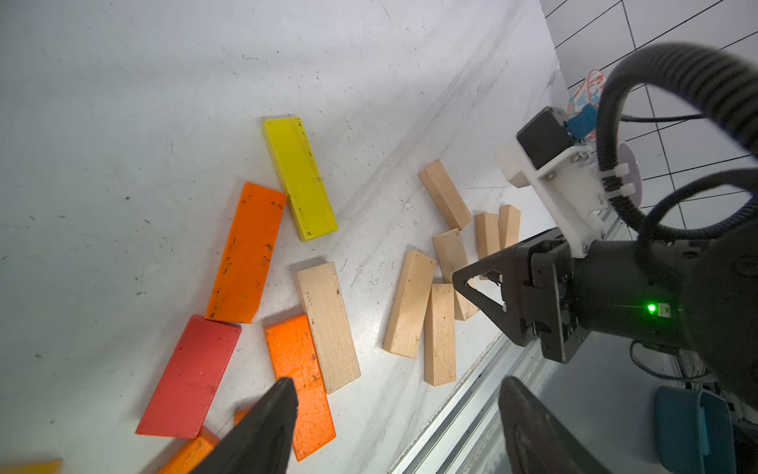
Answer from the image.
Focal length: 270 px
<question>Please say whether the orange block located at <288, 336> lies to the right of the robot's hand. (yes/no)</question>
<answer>No</answer>
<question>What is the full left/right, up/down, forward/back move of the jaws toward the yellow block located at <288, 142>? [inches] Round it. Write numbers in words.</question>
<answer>Left: three inches; up: two inches; forward: six inches</answer>
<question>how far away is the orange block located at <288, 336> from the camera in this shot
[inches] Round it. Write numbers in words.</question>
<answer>Seven inches</answer>
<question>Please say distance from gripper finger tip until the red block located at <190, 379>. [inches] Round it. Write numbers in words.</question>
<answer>Five inches</answer>
